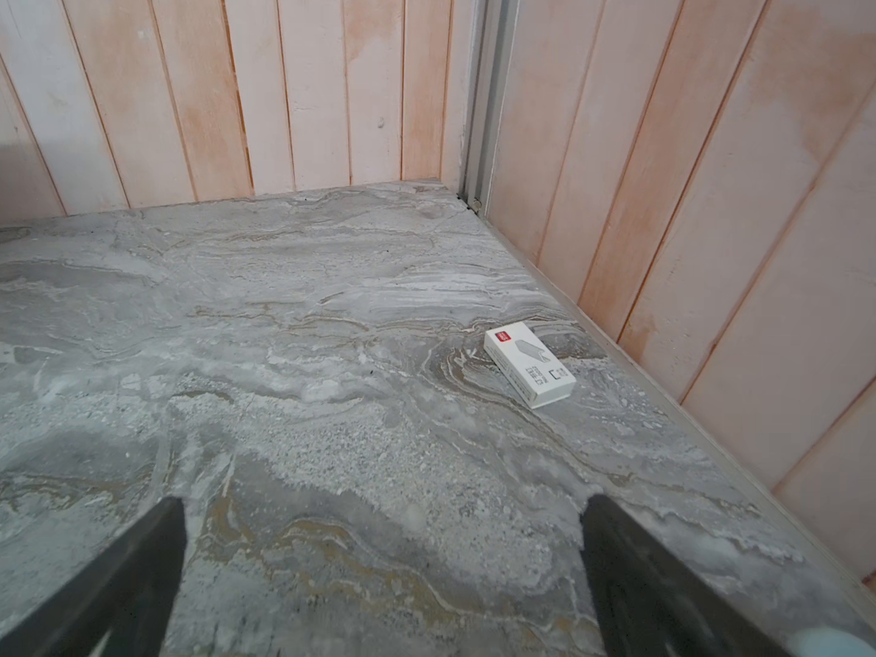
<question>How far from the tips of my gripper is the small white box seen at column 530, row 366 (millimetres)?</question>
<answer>around 188 millimetres</answer>
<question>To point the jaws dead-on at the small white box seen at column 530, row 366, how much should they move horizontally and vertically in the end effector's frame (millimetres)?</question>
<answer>right by 96 millimetres, down by 71 millimetres</answer>
